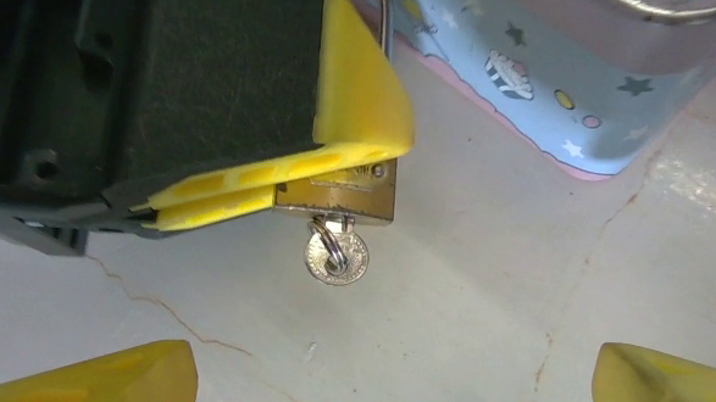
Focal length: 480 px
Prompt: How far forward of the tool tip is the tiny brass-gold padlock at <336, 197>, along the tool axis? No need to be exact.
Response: about 0.03 m

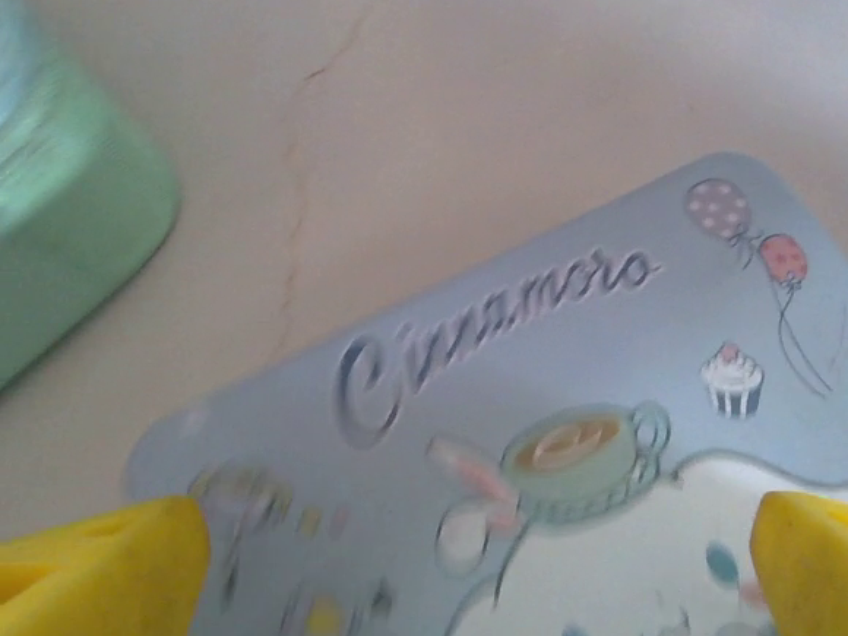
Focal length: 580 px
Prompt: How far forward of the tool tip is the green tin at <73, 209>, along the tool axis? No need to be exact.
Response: about 0.11 m

